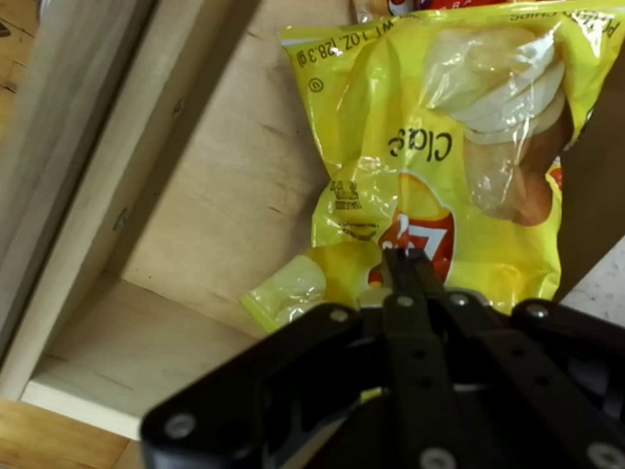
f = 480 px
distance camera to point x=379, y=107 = 16 centimeters
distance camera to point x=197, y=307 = 30 centimeters
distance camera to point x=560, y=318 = 12 centimeters
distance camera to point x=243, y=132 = 25 centimeters
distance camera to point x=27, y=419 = 134 centimeters
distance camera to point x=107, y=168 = 15 centimeters
